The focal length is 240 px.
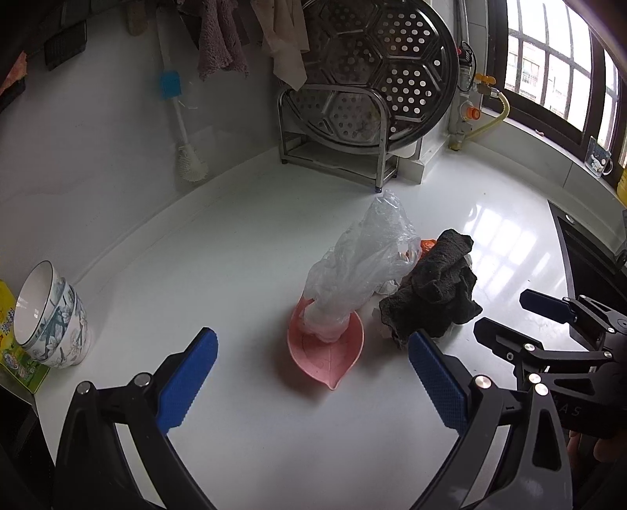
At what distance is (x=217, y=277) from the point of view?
0.879 ft

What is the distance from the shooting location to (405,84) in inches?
9.69

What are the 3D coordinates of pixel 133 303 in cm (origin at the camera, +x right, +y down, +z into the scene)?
(-23.3, 5.2, 24.3)

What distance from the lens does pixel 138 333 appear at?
8.48 inches

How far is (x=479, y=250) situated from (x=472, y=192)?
0.173 m

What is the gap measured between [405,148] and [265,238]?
241mm

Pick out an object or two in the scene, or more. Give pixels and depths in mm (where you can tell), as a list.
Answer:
- bottle brush (184, 130): 275 mm
- pink leaf-shaped dish (325, 353): 201 mm
- dark grey rag (435, 290): 175 mm
- crumpled clear plastic bag (361, 267)
- perforated steamer tray (372, 79): 266 mm

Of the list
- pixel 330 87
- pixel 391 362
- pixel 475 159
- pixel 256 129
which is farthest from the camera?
pixel 475 159

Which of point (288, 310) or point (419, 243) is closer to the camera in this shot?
point (419, 243)

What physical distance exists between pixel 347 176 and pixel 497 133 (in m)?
0.482

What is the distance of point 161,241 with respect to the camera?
1.048 feet

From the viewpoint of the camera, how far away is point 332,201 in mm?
360

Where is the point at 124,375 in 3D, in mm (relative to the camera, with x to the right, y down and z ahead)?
(-205, 122, 179)

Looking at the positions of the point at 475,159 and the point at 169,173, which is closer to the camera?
the point at 169,173

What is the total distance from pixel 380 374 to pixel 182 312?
8.39 inches

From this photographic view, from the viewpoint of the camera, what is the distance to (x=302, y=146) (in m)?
0.462

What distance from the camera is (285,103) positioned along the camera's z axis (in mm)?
369

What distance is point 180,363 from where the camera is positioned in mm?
77
